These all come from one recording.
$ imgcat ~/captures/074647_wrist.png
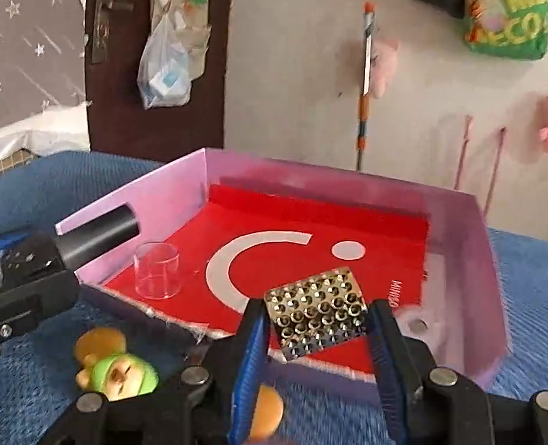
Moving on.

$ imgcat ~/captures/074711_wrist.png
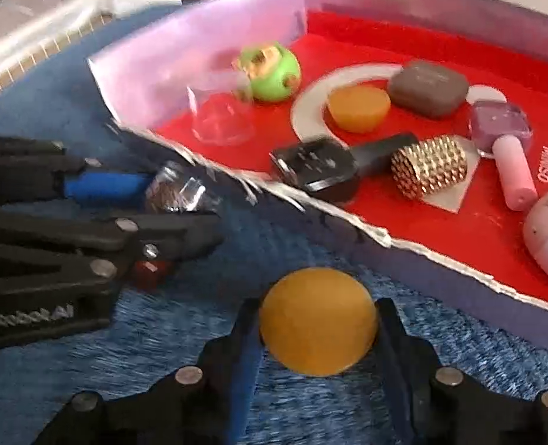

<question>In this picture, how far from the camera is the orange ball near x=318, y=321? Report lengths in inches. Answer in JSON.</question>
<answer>{"answer_in": 4.1}</answer>
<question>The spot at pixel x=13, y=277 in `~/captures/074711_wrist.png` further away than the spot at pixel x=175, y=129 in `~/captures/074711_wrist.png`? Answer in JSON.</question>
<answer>{"answer": false}</answer>
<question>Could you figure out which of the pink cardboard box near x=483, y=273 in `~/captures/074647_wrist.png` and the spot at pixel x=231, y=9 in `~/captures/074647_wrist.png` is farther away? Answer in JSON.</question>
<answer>{"answer": "spot at pixel x=231, y=9 in `~/captures/074647_wrist.png`"}</answer>
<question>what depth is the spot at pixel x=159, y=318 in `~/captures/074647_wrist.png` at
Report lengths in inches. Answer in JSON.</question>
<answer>{"answer_in": 8.3}</answer>
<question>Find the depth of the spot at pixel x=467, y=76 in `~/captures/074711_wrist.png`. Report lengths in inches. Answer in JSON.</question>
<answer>{"answer_in": 9.0}</answer>
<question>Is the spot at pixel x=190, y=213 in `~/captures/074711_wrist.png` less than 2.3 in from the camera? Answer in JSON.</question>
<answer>{"answer": false}</answer>
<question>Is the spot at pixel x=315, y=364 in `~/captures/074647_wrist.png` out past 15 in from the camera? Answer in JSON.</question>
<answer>{"answer": false}</answer>
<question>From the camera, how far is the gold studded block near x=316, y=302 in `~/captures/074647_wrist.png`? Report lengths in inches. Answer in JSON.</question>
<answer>{"answer_in": 4.3}</answer>
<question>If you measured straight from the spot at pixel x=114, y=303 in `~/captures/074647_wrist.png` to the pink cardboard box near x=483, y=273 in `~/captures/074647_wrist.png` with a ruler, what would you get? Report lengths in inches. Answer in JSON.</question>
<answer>{"answer_in": 10.6}</answer>
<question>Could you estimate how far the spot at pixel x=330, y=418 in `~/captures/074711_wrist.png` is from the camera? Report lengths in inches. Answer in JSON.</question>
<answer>{"answer_in": 4.2}</answer>
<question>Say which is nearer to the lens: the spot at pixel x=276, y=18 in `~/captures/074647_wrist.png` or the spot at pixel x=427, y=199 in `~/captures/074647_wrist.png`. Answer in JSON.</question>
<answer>{"answer": "spot at pixel x=427, y=199 in `~/captures/074647_wrist.png`"}</answer>
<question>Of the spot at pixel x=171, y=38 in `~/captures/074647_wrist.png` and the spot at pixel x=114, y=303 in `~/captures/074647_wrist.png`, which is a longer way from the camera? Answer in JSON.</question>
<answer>{"answer": "spot at pixel x=171, y=38 in `~/captures/074647_wrist.png`"}</answer>
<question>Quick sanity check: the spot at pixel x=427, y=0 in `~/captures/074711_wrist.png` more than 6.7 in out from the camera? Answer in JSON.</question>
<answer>{"answer": true}</answer>
